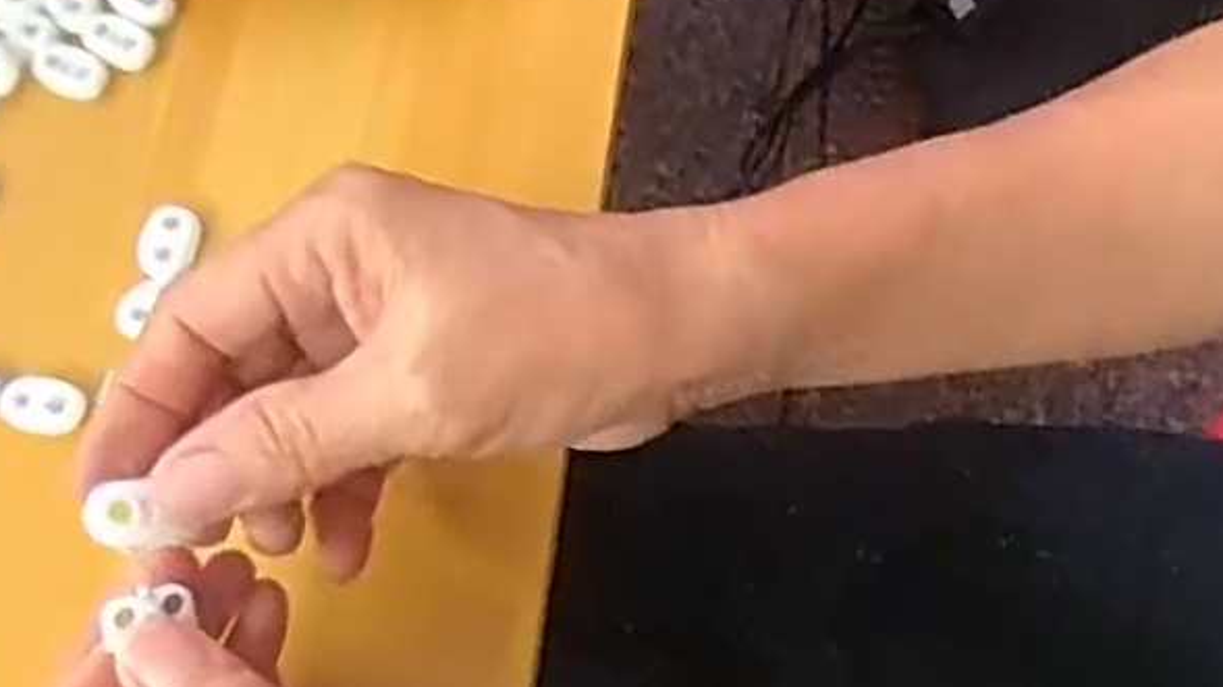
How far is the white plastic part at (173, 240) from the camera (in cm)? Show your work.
Edge pixels: (168, 203), (168, 285)
True size ≈ 2.4 cm
Apparent size = 285 − 203 = 82 px
Focal length ≈ 1270 px
Distance = focal length × true size / apparent size = 1270 × 2.4 / 82 = 37.2 cm
